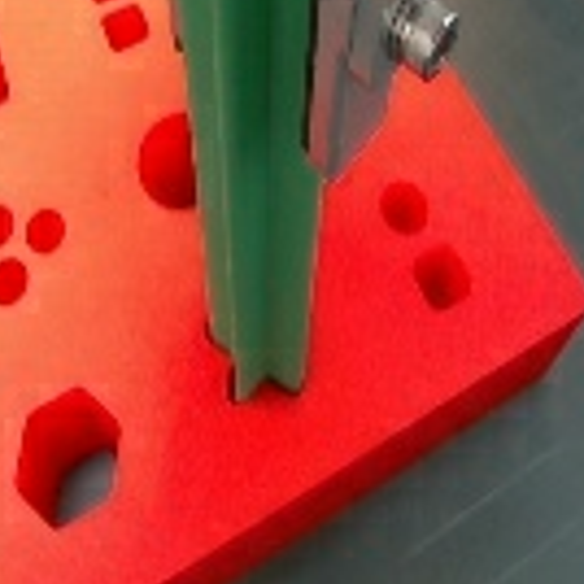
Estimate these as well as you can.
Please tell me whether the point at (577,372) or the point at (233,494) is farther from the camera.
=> the point at (577,372)
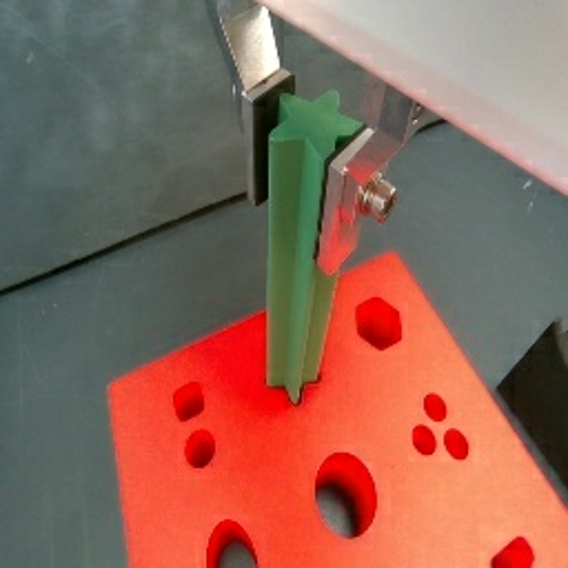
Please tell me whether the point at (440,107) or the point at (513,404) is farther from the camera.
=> the point at (513,404)
